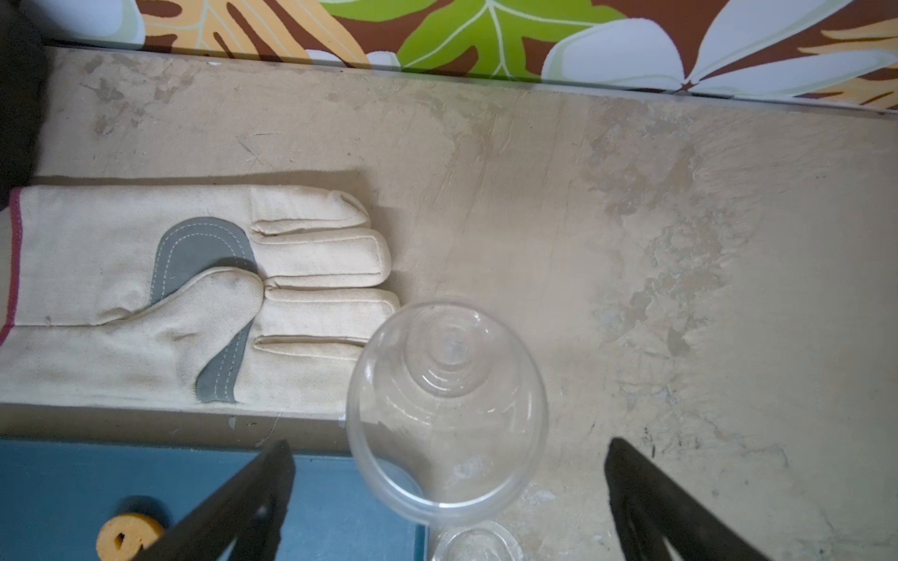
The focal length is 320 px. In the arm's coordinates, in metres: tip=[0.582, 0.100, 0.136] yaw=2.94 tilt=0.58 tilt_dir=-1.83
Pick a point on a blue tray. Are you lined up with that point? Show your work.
Blue tray: at (98, 480)
Spot straight below the gripper: (442, 382)
Error right in the image ≈ -0.213 m
Error up in the image ≈ -0.055 m
Image right, in the arm's axes = (cos(yaw), sin(yaw)) = (cos(2.94), sin(2.94)) = (-0.980, 0.200)
Image up, in the arm's axes = (-sin(yaw), cos(yaw)) = (-0.200, -0.980)
Move = error right × image right + error up × image up = -0.213 × (-0.980, 0.200) + (-0.055) × (-0.200, -0.980) = (0.220, 0.011) m
New position = tip + move = (0.582, 0.100) + (0.220, 0.011) = (0.802, 0.111) m
Length of the move = √(0.220² + 0.011²) = 0.220 m
Lined up (within 0.02 m)? 0.220 ≥ 0.02, so no
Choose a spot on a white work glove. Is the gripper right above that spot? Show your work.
White work glove: at (132, 300)
Spot straight below the gripper: (442, 382)
Error right in the image ≈ -0.198 m
Error up in the image ≈ 0.048 m
Image right, in the arm's axes = (cos(yaw), sin(yaw)) = (cos(2.94), sin(2.94)) = (-0.980, 0.200)
Image up, in the arm's axes = (-sin(yaw), cos(yaw)) = (-0.200, -0.980)
Move = error right × image right + error up × image up = -0.198 × (-0.980, 0.200) + 0.048 × (-0.200, -0.980) = (0.184, -0.087) m
New position = tip + move = (0.582, 0.100) + (0.184, -0.087) = (0.766, 0.013) m
Length of the move = √(0.184² + (-0.087)²) = 0.204 m
Lined up (within 0.02 m)? 0.204 ≥ 0.02, so no
